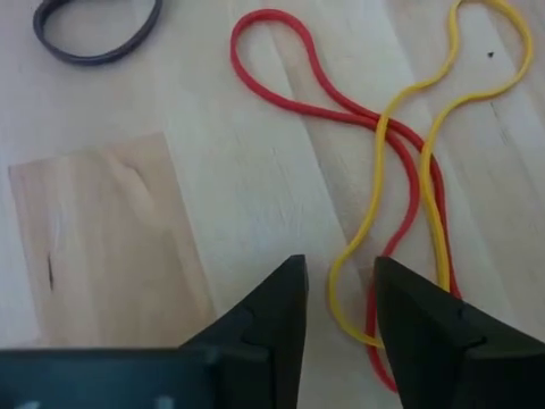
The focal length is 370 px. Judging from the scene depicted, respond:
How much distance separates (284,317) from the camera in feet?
0.23

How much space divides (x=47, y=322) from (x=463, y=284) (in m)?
0.12

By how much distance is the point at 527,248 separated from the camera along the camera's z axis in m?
0.12

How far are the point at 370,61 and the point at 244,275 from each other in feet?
0.28

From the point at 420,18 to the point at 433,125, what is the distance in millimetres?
45

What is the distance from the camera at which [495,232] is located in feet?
0.39

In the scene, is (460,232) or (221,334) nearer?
(221,334)

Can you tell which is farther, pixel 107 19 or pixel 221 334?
pixel 107 19

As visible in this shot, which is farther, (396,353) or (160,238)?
(160,238)

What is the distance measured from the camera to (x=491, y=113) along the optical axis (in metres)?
0.13

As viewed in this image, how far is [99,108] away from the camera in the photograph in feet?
0.38

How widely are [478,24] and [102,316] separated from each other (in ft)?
0.55

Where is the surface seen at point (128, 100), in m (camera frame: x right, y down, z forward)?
(-0.044, -0.032, 0.118)

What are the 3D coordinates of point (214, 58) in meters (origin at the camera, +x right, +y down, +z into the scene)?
(-0.019, -0.048, 0.124)

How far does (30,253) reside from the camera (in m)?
0.10

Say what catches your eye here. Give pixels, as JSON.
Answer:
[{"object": "yellow band", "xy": [430, 194]}, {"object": "red band", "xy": [281, 68]}]

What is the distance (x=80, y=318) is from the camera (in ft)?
0.34

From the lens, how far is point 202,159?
116 millimetres
